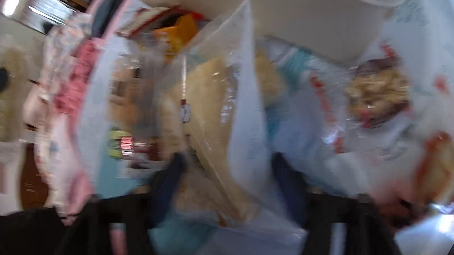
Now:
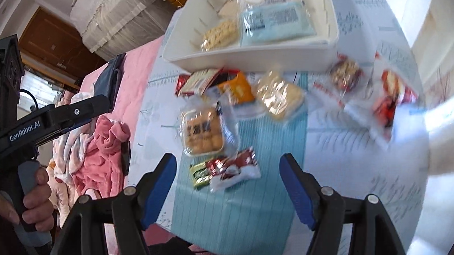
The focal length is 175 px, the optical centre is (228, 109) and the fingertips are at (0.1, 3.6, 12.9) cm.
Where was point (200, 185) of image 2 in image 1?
[118, 157]
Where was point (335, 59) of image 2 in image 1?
[375, 49]
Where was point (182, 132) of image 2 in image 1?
[110, 85]
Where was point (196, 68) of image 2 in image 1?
[152, 2]
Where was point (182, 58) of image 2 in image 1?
out of view
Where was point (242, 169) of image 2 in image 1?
[153, 163]
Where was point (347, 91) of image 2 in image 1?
[363, 126]
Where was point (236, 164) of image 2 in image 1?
[148, 154]
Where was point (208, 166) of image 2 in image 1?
[122, 139]
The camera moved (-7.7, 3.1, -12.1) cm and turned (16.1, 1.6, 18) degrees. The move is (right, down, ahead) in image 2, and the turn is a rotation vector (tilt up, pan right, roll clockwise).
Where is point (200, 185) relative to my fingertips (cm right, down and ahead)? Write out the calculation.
Match in image 1: (118, 157)
Lens distortion: too large to triangulate
Depth by eye: about 28.8 cm
Right of the camera: about -4.9 cm
Down from the camera: about 13.5 cm
Offset = (right, down, depth) - fingertips = (-4.9, 13.5, 28.8) - (0.1, 3.6, 12.9) = (-5.0, 9.9, 15.9) cm
Between the fingers? no
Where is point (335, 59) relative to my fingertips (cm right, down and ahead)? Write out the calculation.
Match in image 1: (375, 49)
Lens distortion: too large to triangulate
Depth by eye: about 22.6 cm
Right of the camera: about 16.7 cm
Down from the camera: about -7.9 cm
Offset = (right, down, depth) - fingertips = (16.7, -7.9, 22.6) - (0.1, 3.6, 12.9) = (16.6, -11.5, 9.7) cm
Between the fingers? no
